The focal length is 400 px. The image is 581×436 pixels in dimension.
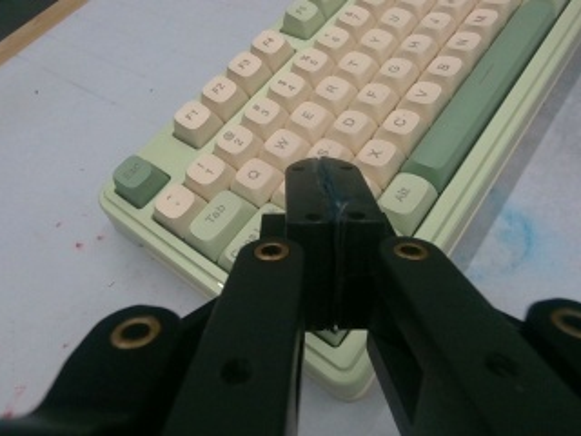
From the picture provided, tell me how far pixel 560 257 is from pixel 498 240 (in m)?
0.022

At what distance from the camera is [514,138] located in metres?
0.164

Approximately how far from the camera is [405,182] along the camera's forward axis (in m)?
0.147

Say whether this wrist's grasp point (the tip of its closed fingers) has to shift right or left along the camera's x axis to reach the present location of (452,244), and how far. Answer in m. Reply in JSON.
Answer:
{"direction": "right", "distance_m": 0.056}

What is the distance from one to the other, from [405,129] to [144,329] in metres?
0.130

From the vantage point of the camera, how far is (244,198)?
0.539 ft

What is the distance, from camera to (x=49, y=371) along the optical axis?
171 millimetres

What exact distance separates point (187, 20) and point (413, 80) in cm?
20.8

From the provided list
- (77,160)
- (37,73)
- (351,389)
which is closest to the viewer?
(351,389)

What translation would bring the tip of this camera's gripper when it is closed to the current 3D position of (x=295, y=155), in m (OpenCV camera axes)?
(-0.005, -0.022, 0.059)

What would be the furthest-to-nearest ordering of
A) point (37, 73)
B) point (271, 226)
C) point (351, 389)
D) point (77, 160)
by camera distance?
point (37, 73)
point (77, 160)
point (351, 389)
point (271, 226)

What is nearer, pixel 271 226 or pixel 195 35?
pixel 271 226

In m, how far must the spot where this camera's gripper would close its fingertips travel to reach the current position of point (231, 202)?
0.058

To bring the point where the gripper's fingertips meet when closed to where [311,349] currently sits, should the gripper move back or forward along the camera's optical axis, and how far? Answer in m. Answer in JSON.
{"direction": "forward", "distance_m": 0.022}

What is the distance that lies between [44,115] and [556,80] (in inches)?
12.63

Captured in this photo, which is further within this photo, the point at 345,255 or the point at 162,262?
the point at 162,262

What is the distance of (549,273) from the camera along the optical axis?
0.475 feet

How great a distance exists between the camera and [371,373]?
0.428 feet

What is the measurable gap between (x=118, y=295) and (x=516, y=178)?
7.34 inches

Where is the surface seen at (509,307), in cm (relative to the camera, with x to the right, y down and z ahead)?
(8.0, 3.3, 14.2)

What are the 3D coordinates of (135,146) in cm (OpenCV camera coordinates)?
(-9.4, -4.3, 24.1)

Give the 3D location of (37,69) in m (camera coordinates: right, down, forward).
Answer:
(-0.205, -0.120, 0.321)

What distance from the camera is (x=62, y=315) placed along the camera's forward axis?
7.31 inches

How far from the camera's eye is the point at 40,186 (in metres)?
0.241

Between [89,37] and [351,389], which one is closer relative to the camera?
[351,389]

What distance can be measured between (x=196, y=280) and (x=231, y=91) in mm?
91

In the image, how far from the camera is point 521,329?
0.215 ft
